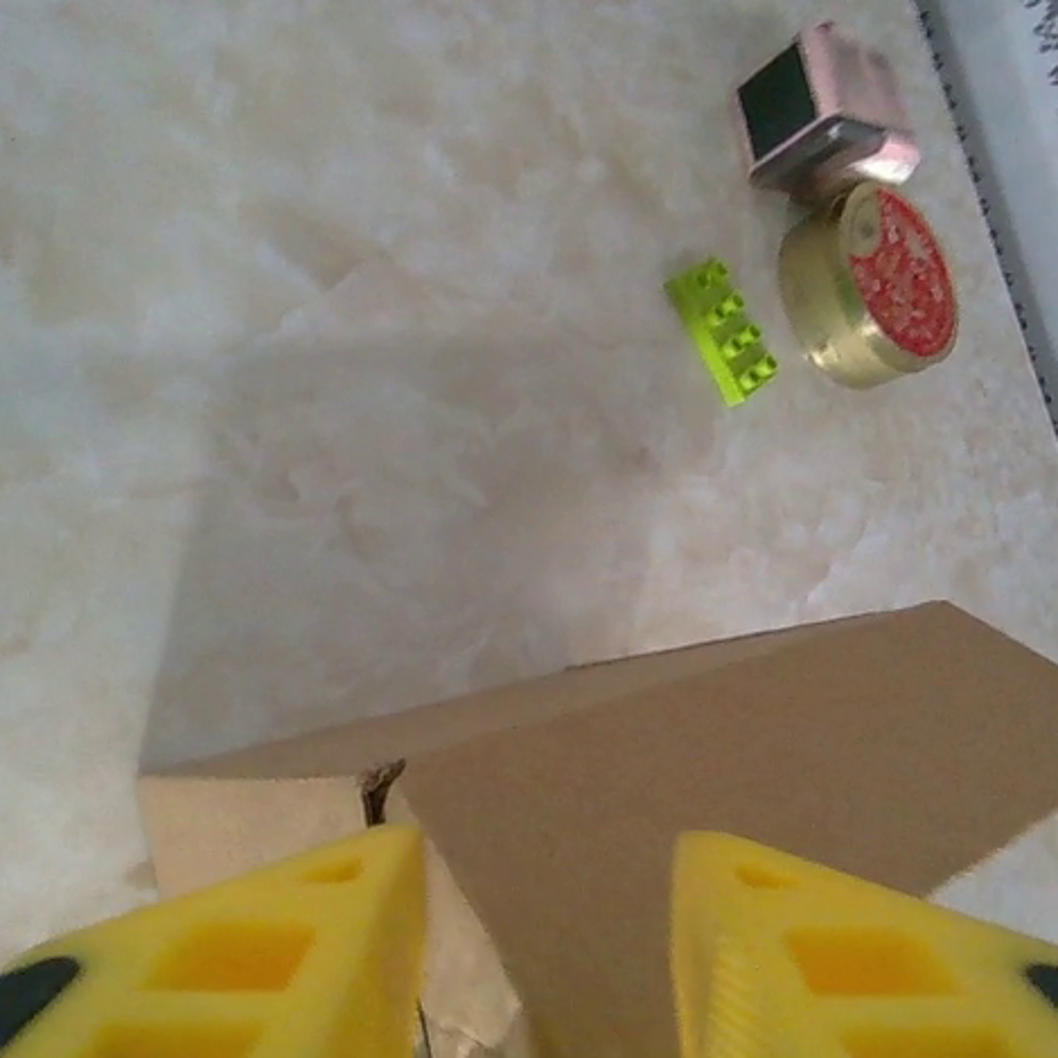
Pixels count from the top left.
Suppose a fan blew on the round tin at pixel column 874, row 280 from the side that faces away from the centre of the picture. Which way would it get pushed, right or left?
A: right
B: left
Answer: B
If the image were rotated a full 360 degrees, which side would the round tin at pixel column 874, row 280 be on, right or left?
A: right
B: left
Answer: A
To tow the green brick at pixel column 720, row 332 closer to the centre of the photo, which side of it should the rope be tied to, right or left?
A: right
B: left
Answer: B
